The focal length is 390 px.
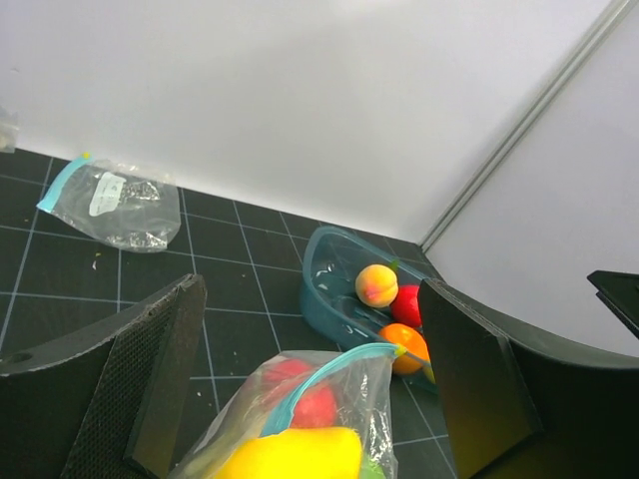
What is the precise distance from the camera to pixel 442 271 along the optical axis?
1.093 metres

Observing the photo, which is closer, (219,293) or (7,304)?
(7,304)

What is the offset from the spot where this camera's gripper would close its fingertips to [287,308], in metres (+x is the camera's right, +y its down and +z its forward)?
(-0.050, 0.088, 0.473)

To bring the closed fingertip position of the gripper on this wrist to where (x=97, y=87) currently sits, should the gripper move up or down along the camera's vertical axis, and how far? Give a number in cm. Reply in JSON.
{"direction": "up", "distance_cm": 25.9}

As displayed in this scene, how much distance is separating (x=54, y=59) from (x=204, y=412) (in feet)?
1.773

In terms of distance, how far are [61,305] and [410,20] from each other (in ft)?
2.343

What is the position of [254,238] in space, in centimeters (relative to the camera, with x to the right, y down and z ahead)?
(-12.3, -0.7, 72.9)

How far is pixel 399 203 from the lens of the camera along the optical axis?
1.011m

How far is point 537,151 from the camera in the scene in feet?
3.024

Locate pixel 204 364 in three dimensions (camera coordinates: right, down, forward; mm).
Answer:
(-139, 148, 468)

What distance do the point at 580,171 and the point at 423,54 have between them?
0.423m

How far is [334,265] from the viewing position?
0.746 m

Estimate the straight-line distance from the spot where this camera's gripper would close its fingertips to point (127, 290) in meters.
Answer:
0.424

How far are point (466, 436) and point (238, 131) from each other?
704 mm

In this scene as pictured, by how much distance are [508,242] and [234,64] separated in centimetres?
73.2

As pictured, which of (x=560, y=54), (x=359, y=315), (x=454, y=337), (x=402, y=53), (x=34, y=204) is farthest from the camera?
(x=560, y=54)

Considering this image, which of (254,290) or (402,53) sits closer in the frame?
(254,290)

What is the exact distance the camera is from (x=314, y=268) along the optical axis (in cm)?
70.8

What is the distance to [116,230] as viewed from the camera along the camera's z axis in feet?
1.786

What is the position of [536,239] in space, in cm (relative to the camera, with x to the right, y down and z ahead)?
(49.4, -0.6, 88.9)

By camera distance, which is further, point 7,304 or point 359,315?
point 359,315

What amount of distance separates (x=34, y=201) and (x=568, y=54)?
108.4 cm

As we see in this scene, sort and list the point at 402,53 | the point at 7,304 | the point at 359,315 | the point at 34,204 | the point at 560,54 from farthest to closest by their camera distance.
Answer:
1. the point at 560,54
2. the point at 402,53
3. the point at 359,315
4. the point at 34,204
5. the point at 7,304

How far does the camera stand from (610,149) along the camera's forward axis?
795mm

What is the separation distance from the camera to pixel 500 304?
934 millimetres

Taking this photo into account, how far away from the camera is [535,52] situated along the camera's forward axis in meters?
0.851

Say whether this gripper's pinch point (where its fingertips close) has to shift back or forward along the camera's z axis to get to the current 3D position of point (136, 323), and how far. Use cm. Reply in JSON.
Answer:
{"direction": "back", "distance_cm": 5.0}
